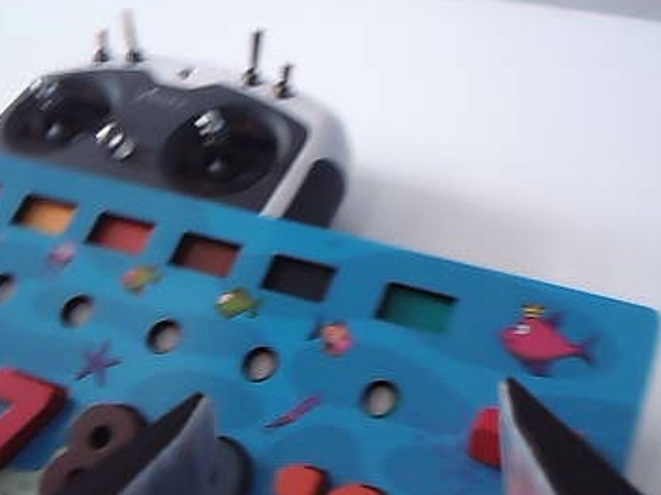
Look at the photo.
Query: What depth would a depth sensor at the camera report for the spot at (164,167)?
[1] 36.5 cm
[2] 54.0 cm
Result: [1] 36.5 cm
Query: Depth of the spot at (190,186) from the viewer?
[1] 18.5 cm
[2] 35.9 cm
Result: [2] 35.9 cm
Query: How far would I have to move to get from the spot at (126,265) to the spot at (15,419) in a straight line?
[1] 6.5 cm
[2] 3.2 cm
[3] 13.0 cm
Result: [1] 6.5 cm
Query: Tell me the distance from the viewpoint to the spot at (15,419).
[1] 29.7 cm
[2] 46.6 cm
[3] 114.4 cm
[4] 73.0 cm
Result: [1] 29.7 cm
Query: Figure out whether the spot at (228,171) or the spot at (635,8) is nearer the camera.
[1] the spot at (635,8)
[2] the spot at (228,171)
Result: [2] the spot at (228,171)
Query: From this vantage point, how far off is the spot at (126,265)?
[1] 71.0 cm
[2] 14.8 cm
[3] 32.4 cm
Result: [3] 32.4 cm
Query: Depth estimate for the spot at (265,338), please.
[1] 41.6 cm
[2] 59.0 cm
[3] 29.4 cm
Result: [3] 29.4 cm
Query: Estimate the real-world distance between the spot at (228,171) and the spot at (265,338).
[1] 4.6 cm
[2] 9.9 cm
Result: [2] 9.9 cm
